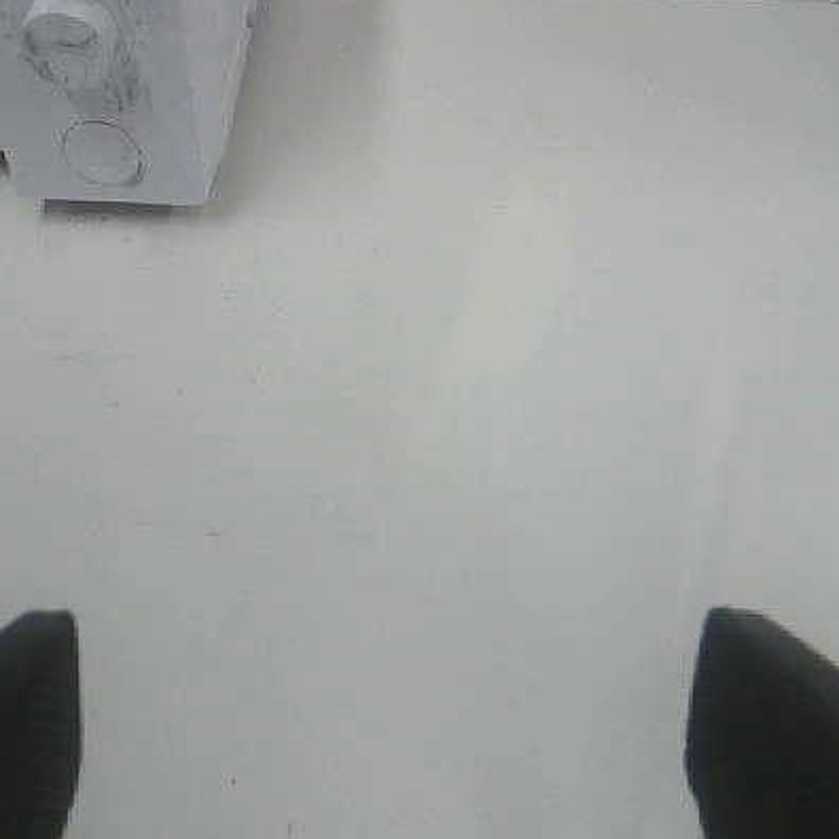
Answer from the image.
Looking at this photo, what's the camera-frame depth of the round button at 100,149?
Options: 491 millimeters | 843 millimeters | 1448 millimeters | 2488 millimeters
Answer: 491 millimeters
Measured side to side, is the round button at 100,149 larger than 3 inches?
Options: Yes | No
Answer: No
